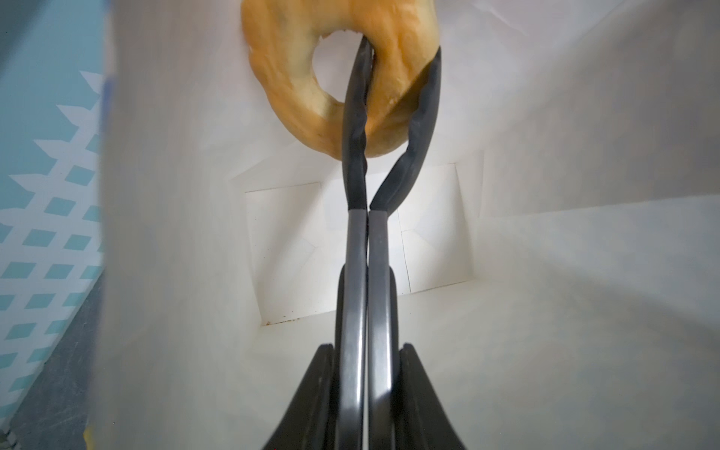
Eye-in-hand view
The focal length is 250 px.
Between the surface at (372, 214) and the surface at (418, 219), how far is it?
about 0.296 meters
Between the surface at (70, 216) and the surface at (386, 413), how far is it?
about 0.671 meters
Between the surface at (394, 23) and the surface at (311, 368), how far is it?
about 0.121 meters
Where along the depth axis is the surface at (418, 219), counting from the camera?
about 0.380 meters
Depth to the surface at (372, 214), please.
about 0.093 meters
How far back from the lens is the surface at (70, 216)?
about 0.457 meters
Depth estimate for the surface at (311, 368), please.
about 0.070 meters
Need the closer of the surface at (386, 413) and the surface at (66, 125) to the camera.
the surface at (386, 413)
